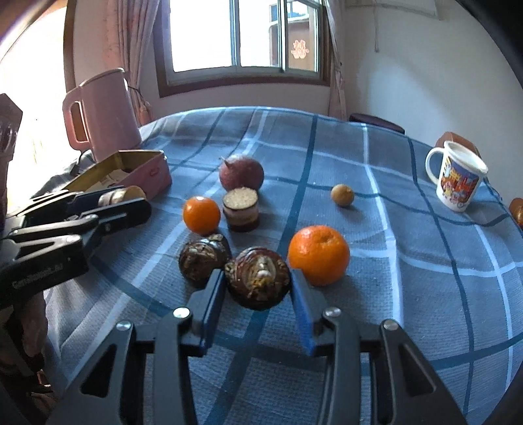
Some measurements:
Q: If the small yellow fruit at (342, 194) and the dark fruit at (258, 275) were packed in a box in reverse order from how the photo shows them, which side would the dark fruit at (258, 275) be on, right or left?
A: right
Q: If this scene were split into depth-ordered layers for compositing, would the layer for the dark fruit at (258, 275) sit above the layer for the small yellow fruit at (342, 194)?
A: yes
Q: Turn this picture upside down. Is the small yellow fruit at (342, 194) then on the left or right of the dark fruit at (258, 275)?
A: left
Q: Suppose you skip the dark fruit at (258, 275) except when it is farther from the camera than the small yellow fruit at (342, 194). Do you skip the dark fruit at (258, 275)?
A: yes
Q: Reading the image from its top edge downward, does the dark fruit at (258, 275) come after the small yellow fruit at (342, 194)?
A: yes
